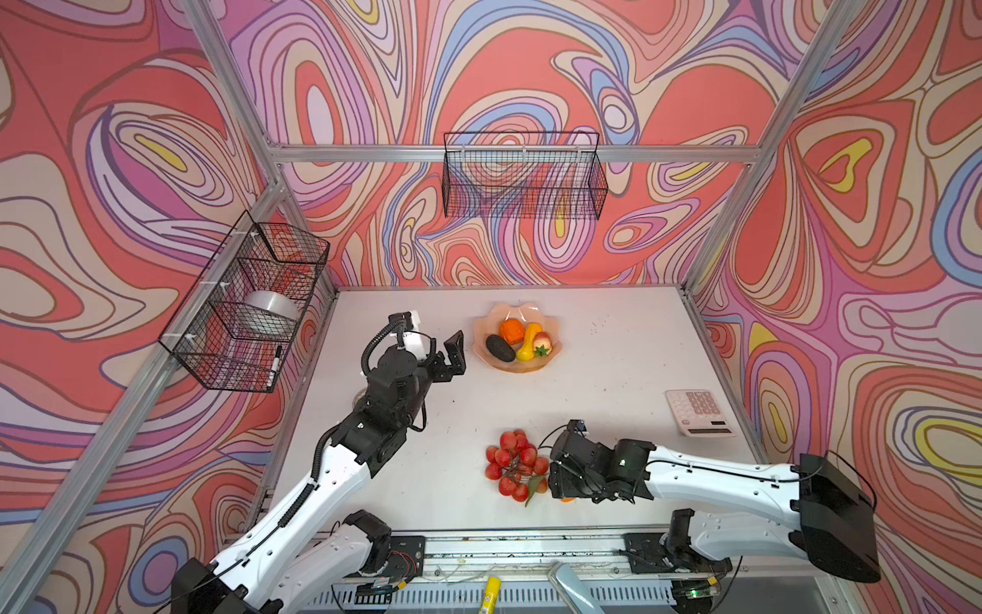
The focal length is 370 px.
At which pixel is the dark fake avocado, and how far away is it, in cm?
(503, 349), 103.0 cm
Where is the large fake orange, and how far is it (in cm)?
(512, 329), 105.1 cm
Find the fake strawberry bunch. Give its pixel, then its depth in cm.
(519, 469), 82.8 cm
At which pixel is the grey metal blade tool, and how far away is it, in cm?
(563, 575), 68.3 cm
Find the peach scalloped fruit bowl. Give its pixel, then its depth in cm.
(484, 326), 109.4 cm
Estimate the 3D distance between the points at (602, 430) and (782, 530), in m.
0.434
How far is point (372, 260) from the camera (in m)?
1.193
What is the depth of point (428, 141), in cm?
93.1
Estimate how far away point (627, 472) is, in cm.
56.3
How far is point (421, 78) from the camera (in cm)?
82.9
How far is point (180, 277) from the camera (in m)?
0.674
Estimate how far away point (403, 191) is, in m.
1.027
